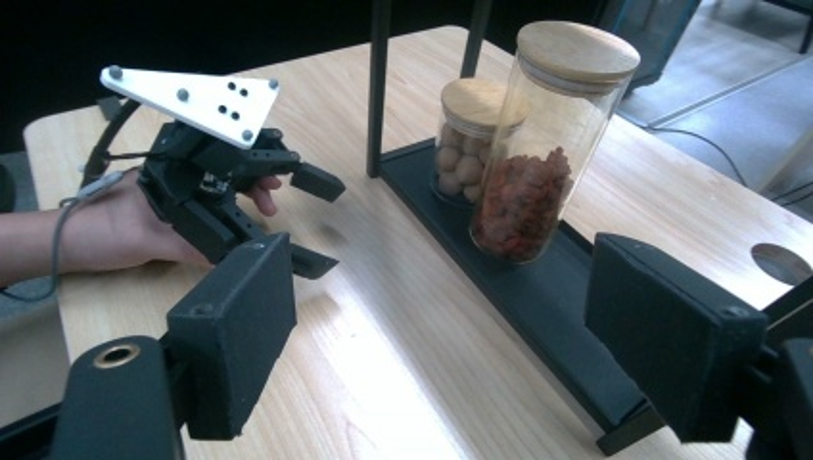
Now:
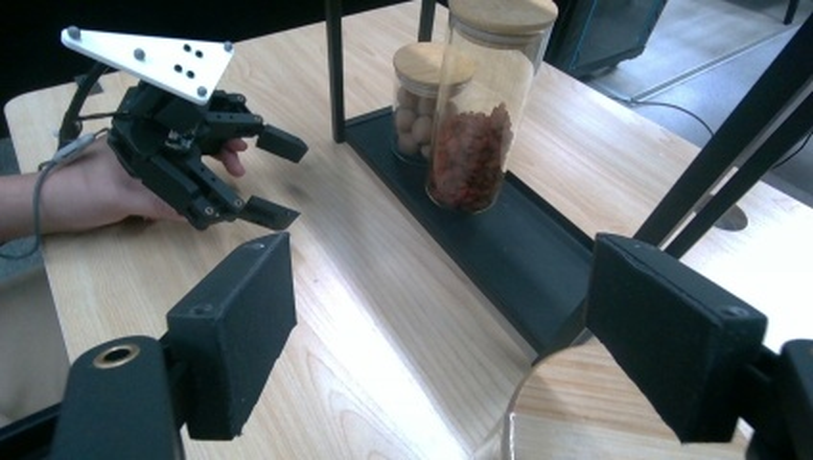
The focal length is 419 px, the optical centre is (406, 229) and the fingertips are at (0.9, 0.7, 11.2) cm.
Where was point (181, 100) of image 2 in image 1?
[222, 143]
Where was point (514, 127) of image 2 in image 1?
[576, 176]
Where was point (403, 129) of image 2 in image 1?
[446, 168]
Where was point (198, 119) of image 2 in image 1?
[236, 159]
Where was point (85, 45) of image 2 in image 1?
[125, 85]
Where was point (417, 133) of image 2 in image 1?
[461, 173]
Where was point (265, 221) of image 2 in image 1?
[302, 271]
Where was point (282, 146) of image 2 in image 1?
[318, 185]
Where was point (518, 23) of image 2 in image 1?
[596, 71]
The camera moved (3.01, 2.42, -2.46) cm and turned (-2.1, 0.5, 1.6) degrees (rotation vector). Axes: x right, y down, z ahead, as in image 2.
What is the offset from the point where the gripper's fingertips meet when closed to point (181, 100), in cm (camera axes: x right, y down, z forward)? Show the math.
In image 1: (222, 143)
Lens distortion: small
Corrected for the turn = (222, 143) rotated by (2.1, -0.5, -1.6) degrees = (214, 132)
Shift in x = 214 - 181 = 33 px
Pixels from centre = 214 - 406 = -192 px
Depth = (focal length * move right - pixels from centre * move ahead) / shift = (419 * 3.01 - (-192) * (-2.46)) / 33 = (1261.19 - 472.32) / 33 = 788.87 / 33 = 23.9 cm
Right of the camera ≈ -13.0 cm
Down from the camera ≈ -7.4 cm
From the fingertips = (right, down, depth) - fingertips = (-13.0, -7.4, 23.9) - (0.9, 0.7, 11.2) = (-13.9, -8.1, 12.7) cm
Between the fingers? no
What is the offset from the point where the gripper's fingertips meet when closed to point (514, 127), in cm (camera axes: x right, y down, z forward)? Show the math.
In image 1: (576, 176)
Lens distortion: small
Corrected for the turn = (576, 176) rotated by (2.1, -0.5, -1.6) degrees = (571, 156)
Shift in x = 571 - 514 = 57 px
Pixels from centre = 571 - 406 = 165 px
Depth = (focal length * move right - pixels from centre * move ahead) / shift = (419 * 3.01 - 165 * (-2.46)) / 57 = (1261.19 - (-405.9)) / 57 = 1667.09 / 57 = 29.2 cm
Right of the camera = (x - centre x) * depth / focal length = (514 - 406) * 29.2 / 419 = 7.5 cm
Down from the camera = (y - centre y) * depth / focal length = (127 - 229) * 29.2 / 419 = -7.1 cm
From the fingertips = (right, down, depth) - fingertips = (7.5, -7.1, 29.2) - (0.9, 0.7, 11.2) = (6.6, -7.8, 18.0) cm
Between the fingers? no
